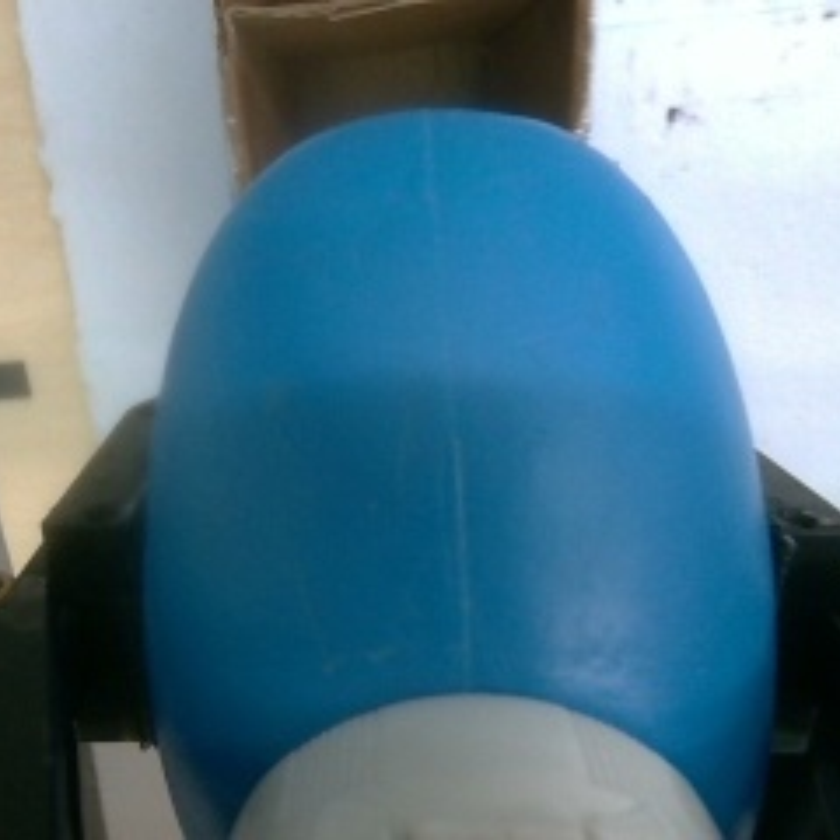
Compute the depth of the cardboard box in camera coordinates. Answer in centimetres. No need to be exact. 35 cm
